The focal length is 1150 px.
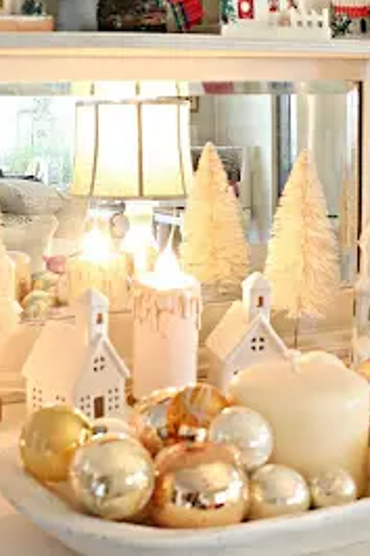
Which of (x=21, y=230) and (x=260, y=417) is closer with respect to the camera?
(x=260, y=417)

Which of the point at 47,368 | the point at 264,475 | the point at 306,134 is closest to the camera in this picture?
the point at 264,475

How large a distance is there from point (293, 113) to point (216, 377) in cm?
42

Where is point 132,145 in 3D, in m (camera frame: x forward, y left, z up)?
(1.58, 0.07, 0.18)

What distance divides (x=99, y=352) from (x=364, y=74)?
68 cm

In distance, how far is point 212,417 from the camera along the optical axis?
1209 millimetres

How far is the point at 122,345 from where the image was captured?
1654mm

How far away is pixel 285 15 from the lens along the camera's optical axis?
159 cm

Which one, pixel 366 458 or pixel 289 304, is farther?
pixel 289 304

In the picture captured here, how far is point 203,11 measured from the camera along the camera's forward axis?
162 centimetres

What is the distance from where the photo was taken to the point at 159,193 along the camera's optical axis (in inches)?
63.6

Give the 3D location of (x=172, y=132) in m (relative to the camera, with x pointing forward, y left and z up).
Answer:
(1.61, 0.02, 0.20)

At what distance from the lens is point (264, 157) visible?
66.0 inches

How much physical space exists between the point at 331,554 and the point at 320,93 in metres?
0.81

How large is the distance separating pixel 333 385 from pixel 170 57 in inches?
24.4

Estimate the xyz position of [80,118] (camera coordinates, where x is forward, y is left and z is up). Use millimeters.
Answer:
(1549, 142, 218)

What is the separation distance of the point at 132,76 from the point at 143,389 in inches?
17.0

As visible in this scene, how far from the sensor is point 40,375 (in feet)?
4.67

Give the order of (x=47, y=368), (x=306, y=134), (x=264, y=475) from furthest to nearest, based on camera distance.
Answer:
(x=306, y=134) > (x=47, y=368) > (x=264, y=475)

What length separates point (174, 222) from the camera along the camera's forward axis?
164 cm

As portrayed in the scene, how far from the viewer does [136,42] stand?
1.44m

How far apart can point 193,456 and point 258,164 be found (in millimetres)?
686

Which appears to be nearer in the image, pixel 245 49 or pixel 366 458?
pixel 366 458
